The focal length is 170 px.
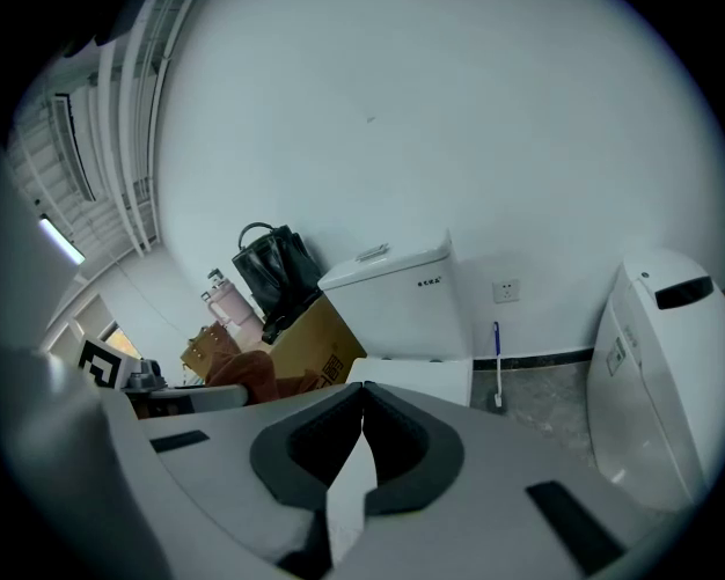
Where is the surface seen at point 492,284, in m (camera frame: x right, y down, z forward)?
(0.408, -0.021, 0.473)

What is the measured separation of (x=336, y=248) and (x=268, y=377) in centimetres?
55.2

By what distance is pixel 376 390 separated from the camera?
0.096 m

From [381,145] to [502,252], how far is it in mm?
447

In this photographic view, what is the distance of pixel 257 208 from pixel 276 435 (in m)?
0.916

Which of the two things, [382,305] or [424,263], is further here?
[382,305]

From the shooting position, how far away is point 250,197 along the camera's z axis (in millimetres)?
688

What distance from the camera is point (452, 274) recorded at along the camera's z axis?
1.043ft

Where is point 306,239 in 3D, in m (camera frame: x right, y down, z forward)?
(-0.233, -0.212, 0.695)

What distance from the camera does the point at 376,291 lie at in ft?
1.338

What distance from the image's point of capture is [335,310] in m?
0.667

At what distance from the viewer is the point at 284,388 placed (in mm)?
189

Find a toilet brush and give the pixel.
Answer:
(497, 366)

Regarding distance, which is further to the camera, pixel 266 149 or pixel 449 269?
pixel 266 149

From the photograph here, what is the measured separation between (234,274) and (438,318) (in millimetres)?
1470

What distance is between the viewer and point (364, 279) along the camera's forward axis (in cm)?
40.4

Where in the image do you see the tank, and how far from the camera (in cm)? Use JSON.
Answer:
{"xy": [400, 301], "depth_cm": 39.6}

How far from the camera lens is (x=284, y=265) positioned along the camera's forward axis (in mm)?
579

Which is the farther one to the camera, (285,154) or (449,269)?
(285,154)
